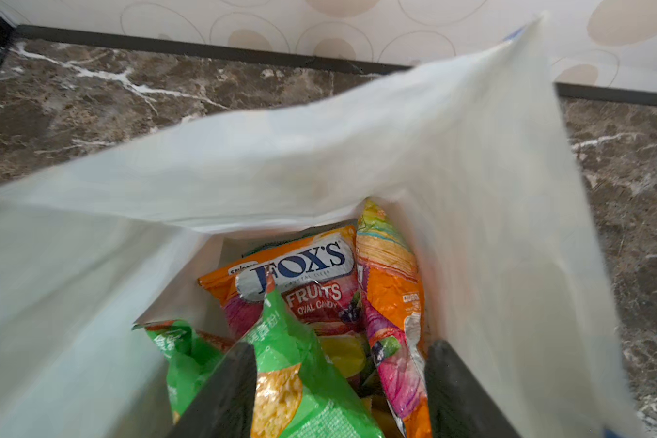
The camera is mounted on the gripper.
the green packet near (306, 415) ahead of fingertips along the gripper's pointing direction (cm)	2.6
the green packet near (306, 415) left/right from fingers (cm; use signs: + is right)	-1.4
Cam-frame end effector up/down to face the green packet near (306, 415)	down
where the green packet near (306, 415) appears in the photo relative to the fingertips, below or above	below
